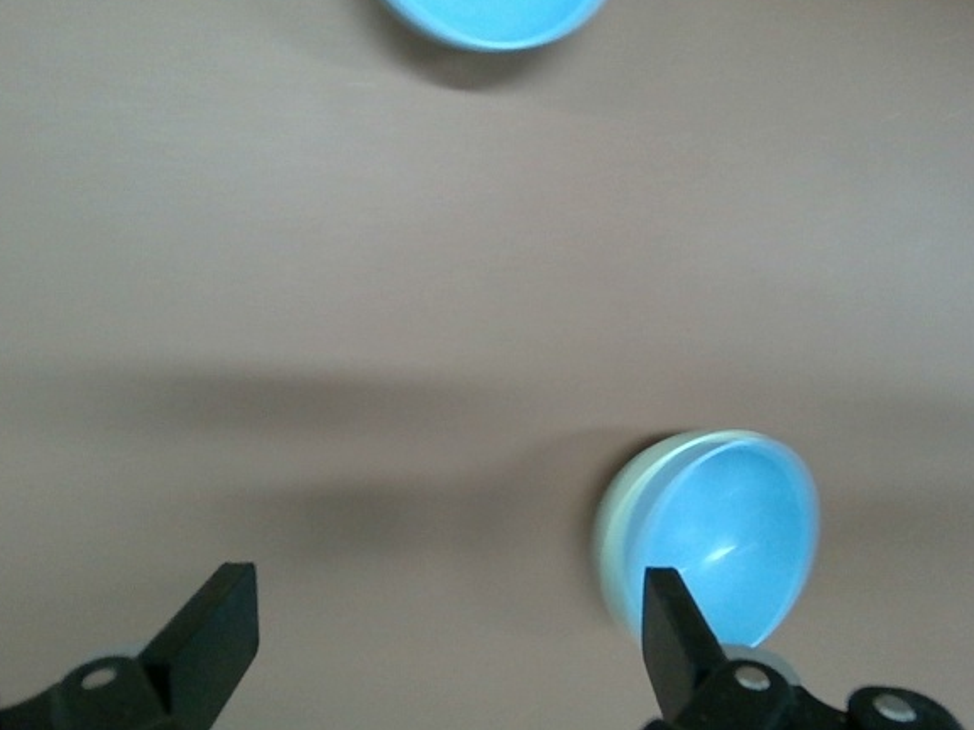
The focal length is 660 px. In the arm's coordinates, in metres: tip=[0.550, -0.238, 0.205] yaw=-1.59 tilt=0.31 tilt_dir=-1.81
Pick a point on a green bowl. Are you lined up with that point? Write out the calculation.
Green bowl: pixel (621, 512)
Going straight down, the gripper lands at: (361, 391)
Offset right in the image ~ 0.144 m
Offset up in the image ~ -0.078 m
Image right, in the arm's axes = (cos(yaw), sin(yaw)) = (cos(-1.59), sin(-1.59)) = (-0.019, -1.000)
Image up, in the arm's axes = (-sin(yaw), cos(yaw)) = (1.000, -0.019)
Move = offset right * image right + offset up * image up = 0.144 * (-0.019, -1.000) + (-0.078) * (1.000, -0.019) = (-0.081, -0.143) m
Goal = tip + move = (0.550, -0.238) + (-0.081, -0.143) = (0.469, -0.381) m
Length of the move = sqrt((-0.081)**2 + (-0.143)**2) = 0.164 m
Lined up (within 0.02 m)? 0.164 >= 0.02, so no
